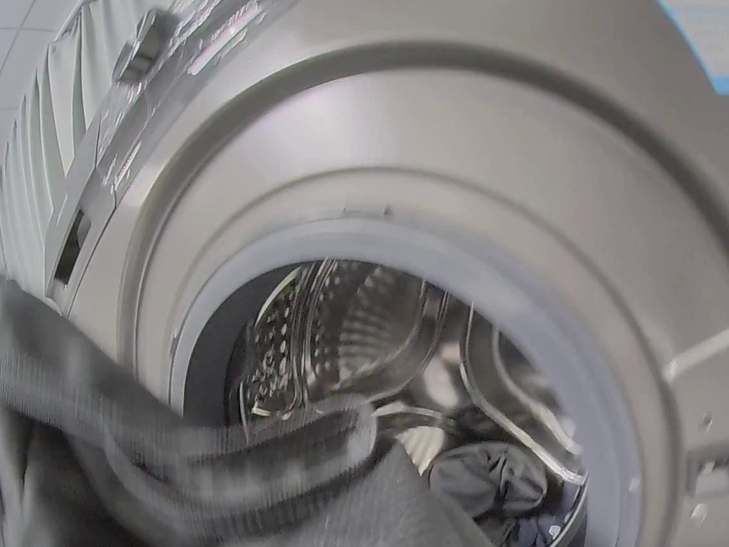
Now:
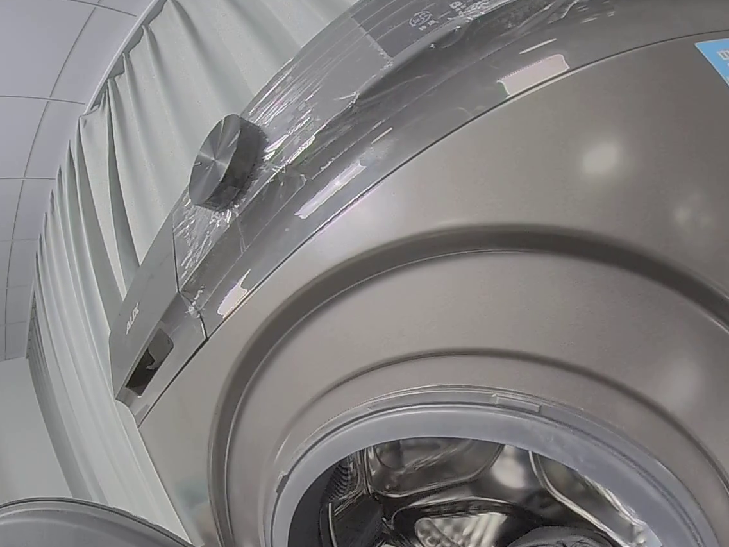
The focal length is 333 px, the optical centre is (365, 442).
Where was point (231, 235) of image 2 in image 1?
[140, 104]
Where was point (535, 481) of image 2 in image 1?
[466, 397]
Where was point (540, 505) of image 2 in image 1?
[471, 421]
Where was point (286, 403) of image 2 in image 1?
[179, 256]
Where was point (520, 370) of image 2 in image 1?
[378, 179]
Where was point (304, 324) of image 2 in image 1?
[193, 170]
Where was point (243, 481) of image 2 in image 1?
[146, 353]
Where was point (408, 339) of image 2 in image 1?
[278, 166]
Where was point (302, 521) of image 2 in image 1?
[198, 389]
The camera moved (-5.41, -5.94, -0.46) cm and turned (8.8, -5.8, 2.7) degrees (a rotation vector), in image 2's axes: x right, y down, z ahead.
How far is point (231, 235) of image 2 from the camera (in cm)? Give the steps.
In image 1: (140, 104)
Lens distortion: too large to triangulate
Estimated depth ≈ 17.2 cm
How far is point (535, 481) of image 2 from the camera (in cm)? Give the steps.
In image 1: (466, 397)
Lens distortion: too large to triangulate
Estimated depth ≈ 41.6 cm
